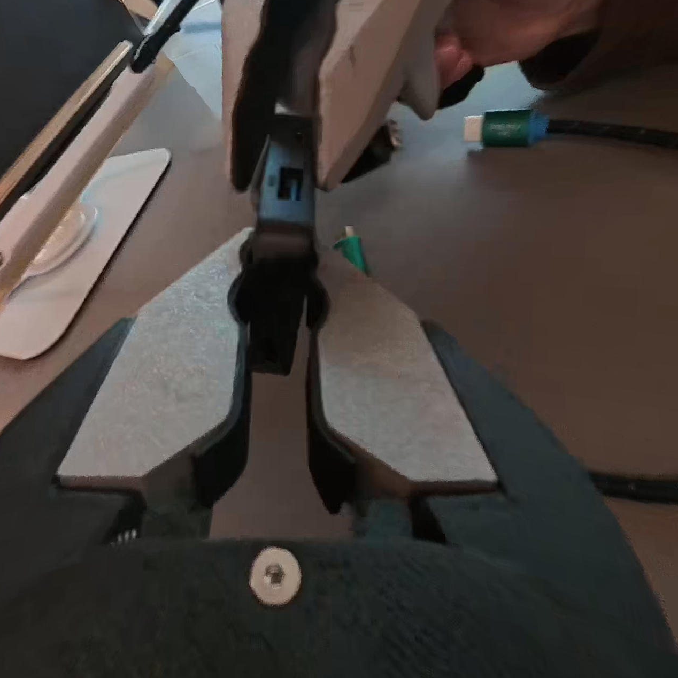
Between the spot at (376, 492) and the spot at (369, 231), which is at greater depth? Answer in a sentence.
The spot at (369, 231) is further.
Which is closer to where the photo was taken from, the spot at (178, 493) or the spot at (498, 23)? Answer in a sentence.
The spot at (178, 493) is nearer.
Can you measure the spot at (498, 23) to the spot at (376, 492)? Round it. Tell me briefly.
Looks like 20 cm.
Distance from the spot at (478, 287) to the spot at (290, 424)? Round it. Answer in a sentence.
I'd say 11 cm.
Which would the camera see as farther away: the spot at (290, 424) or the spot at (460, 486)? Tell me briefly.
The spot at (290, 424), I'd say.
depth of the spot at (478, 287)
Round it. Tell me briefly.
About 21 cm from the camera.
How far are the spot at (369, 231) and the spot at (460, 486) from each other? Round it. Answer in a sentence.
That's roughly 20 cm.
